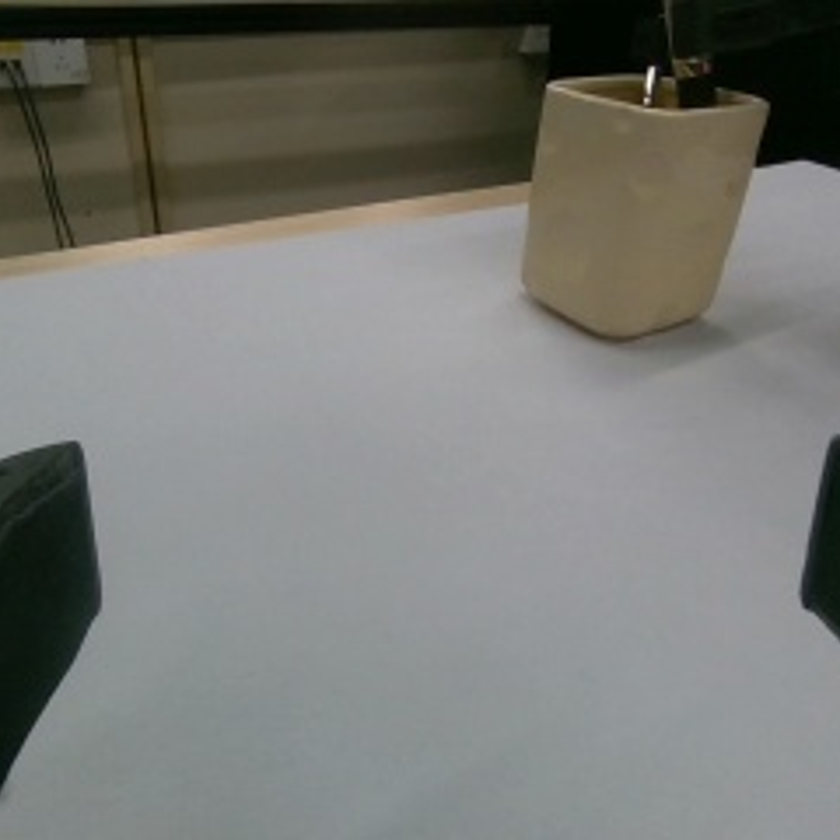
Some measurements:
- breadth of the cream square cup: 3.8 inches
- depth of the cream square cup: 12.7 inches
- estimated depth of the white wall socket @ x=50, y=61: 50.0 inches
